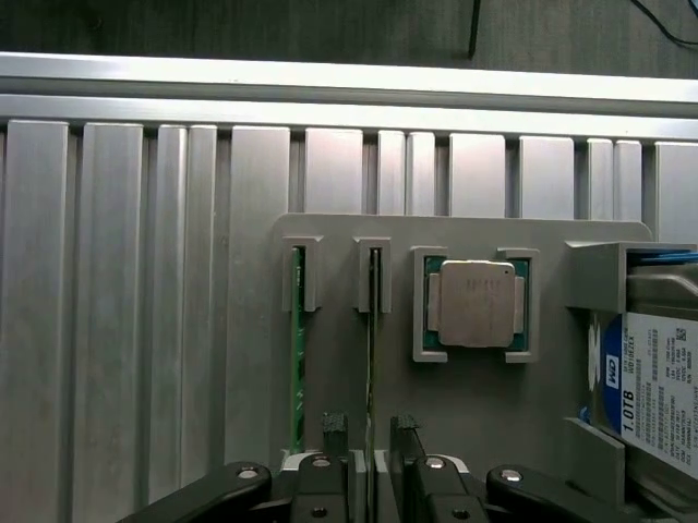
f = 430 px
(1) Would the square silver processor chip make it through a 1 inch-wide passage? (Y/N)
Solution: N
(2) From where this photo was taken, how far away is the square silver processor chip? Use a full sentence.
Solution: As far as I can tell, the square silver processor chip is 8.4 inches from the camera.
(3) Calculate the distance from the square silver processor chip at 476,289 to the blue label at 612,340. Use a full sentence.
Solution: Between the square silver processor chip at 476,289 and the blue label at 612,340, the distance is 2.7 inches.
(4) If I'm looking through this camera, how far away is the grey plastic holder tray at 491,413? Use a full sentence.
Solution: In camera coordinates, the grey plastic holder tray at 491,413 has a depth of 9.0 inches.
